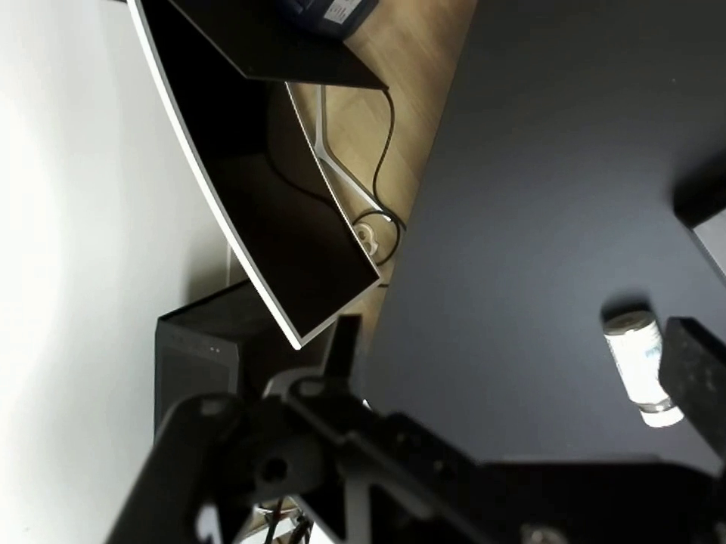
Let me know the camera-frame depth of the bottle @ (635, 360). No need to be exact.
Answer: Approximately 506 mm
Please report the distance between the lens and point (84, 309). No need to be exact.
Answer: Approximately 1144 mm
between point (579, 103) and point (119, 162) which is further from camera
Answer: Point (119, 162)
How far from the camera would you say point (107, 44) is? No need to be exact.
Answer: Approximately 1071 mm
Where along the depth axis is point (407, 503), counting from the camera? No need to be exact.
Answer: Approximately 83 mm
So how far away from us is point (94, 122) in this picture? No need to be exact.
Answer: Approximately 1083 mm
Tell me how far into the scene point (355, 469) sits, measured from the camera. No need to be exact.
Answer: Approximately 93 mm
